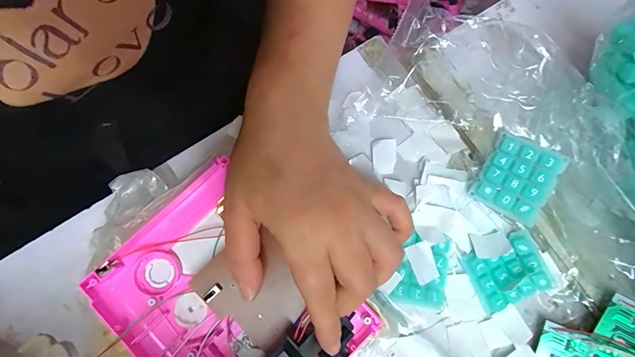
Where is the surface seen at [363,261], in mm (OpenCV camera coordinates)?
(27, 49, 204)

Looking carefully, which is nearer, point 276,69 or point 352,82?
point 276,69

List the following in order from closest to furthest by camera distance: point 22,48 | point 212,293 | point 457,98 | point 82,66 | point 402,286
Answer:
point 22,48, point 82,66, point 212,293, point 402,286, point 457,98

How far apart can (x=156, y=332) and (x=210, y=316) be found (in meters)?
0.04

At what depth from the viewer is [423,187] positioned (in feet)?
0.93

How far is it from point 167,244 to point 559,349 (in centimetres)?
29.8

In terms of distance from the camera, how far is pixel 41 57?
177mm

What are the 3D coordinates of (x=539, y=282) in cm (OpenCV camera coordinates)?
(17.1, 8.0, 26.6)

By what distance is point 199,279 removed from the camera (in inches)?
9.46

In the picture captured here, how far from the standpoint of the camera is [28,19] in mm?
162

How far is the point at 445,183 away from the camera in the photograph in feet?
0.93

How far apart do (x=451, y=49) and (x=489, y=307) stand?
213 millimetres

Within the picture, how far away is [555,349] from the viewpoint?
25.5 cm

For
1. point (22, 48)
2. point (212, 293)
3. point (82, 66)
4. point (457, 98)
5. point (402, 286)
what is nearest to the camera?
point (22, 48)

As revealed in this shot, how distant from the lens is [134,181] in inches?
10.20

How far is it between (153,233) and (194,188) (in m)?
0.04

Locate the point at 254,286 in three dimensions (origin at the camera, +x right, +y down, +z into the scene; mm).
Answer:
(-39, 67, 213)

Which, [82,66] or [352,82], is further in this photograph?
[352,82]

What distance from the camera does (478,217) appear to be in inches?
11.24

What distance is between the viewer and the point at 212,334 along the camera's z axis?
0.798 ft

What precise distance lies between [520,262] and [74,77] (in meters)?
0.33

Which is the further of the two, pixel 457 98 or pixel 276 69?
pixel 457 98

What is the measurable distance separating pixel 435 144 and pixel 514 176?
0.217ft
